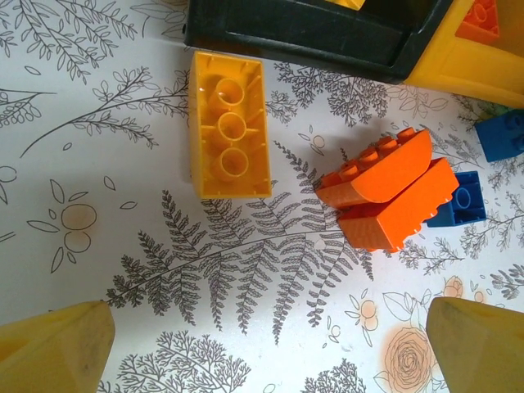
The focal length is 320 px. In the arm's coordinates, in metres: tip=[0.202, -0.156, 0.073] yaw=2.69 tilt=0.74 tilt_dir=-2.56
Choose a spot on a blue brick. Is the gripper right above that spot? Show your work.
Blue brick: pixel (463, 201)
Spot straight below the gripper: (214, 290)
Offset right in the picture ≈ 0.153 m
Offset up in the picture ≈ 0.047 m
Picture right, in the arm's axes = (cos(yaw), sin(yaw)) = (cos(2.69), sin(2.69)) = (-0.900, 0.436)
Picture up, in the arm's axes = (-sin(yaw), cos(yaw)) = (-0.436, -0.900)
Move = offset right × picture right + offset up × picture up = 0.153 × (-0.900, 0.436) + 0.047 × (-0.436, -0.900) = (-0.158, 0.024) m
Goal = tip + move = (0.202, -0.156) + (-0.158, 0.024) = (0.044, -0.132) m
Length of the move = √((-0.158)² + 0.024²) = 0.160 m
Lined up (within 0.02 m)? 0.160 ≥ 0.02, so no
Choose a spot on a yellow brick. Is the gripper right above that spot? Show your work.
Yellow brick: pixel (229, 124)
Spot straight below the gripper: (214, 290)
Offset right in the picture ≈ 0.001 m
Offset up in the picture ≈ 0.074 m
Picture right, in the arm's axes = (cos(yaw), sin(yaw)) = (cos(2.69), sin(2.69)) = (-0.900, 0.436)
Picture up, in the arm's axes = (-sin(yaw), cos(yaw)) = (-0.436, -0.900)
Move = offset right × picture right + offset up × picture up = 0.001 × (-0.900, 0.436) + 0.074 × (-0.436, -0.900) = (-0.033, -0.066) m
Goal = tip + move = (0.202, -0.156) + (-0.033, -0.066) = (0.169, -0.222) m
Length of the move = √((-0.033)² + (-0.066)²) = 0.074 m
Lined up (within 0.02 m)? 0.074 ≥ 0.02, so no
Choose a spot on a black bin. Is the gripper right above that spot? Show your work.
Black bin: pixel (311, 33)
Spot straight below the gripper: (214, 290)
Offset right in the picture ≈ 0.031 m
Offset up in the picture ≈ 0.114 m
Picture right, in the arm's axes = (cos(yaw), sin(yaw)) = (cos(2.69), sin(2.69)) = (-0.900, 0.436)
Picture up, in the arm's axes = (-sin(yaw), cos(yaw)) = (-0.436, -0.900)
Move = offset right × picture right + offset up × picture up = 0.031 × (-0.900, 0.436) + 0.114 × (-0.436, -0.900) = (-0.078, -0.089) m
Goal = tip + move = (0.202, -0.156) + (-0.078, -0.089) = (0.124, -0.245) m
Length of the move = √((-0.078)² + (-0.089)²) = 0.118 m
Lined up (within 0.02 m)? 0.118 ≥ 0.02, so no
